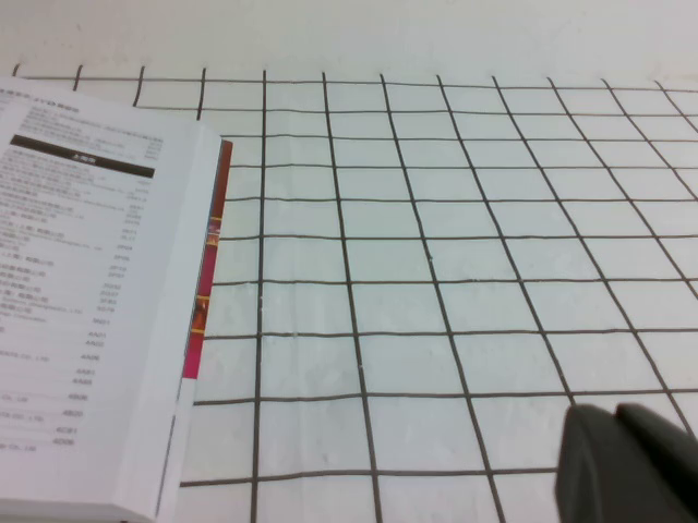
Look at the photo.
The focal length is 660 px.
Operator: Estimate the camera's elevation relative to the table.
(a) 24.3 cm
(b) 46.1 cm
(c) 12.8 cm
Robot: a
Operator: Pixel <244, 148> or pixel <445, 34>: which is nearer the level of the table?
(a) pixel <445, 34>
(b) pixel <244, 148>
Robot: b
